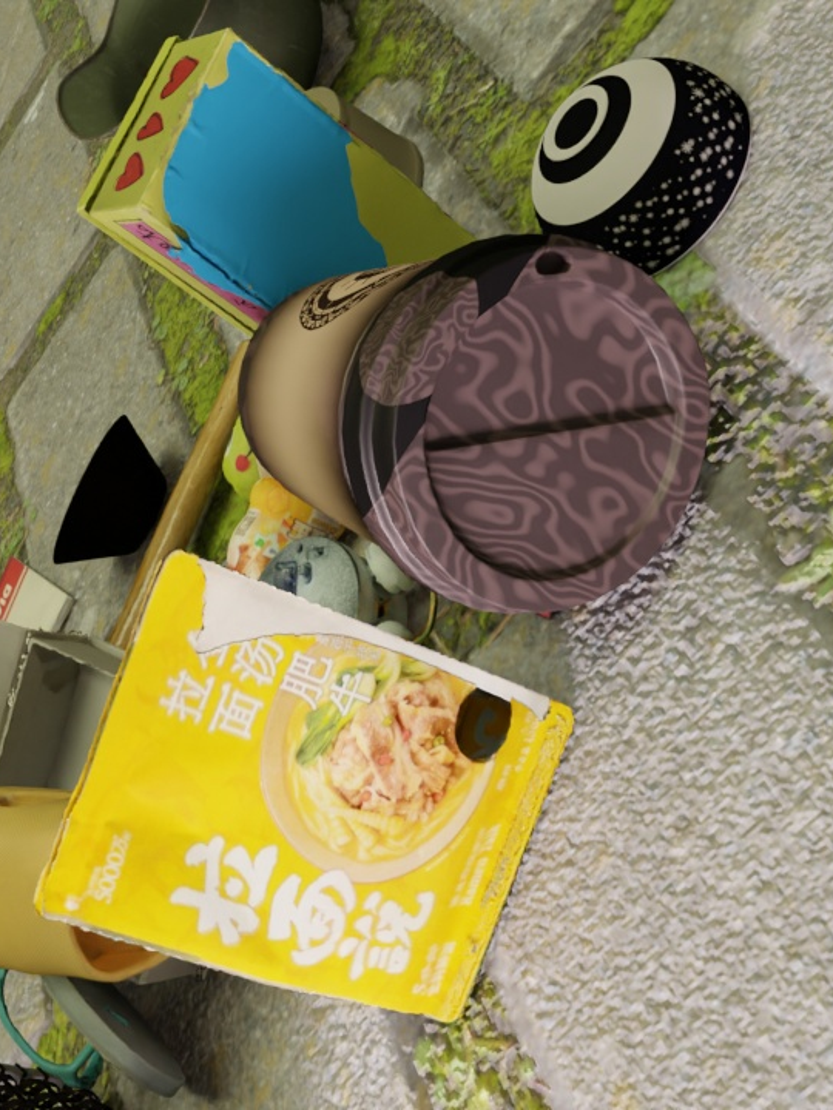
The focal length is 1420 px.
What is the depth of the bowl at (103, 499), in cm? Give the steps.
Edges: (128, 418), (55, 563)
Actual size ≈ 12.2 cm
Apparent size = sqrt((128 - 55)^2 + (563 - 418)^2) = 162 px
Depth = focal length * actual size / apparent size = 1420 * 12.2 / 162 = 106.9 cm
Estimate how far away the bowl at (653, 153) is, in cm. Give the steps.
Edges: (681, 59), (605, 250)
Actual size ≈ 10.8 cm
Apparent size = sqrt((681 - 605)^2 + (250 - 59)^2) = 206 px
Depth = focal length * actual size / apparent size = 1420 * 10.8 / 206 = 74.4 cm
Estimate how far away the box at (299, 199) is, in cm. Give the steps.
Edges: (168, 38), (443, 254)
Actual size ≈ 20.7 cm
Apparent size = sqrt((443 - 168)^2 + (254 - 38)^2) = 350 px
Depth = focal length * actual size / apparent size = 1420 * 20.7 / 350 = 84.0 cm
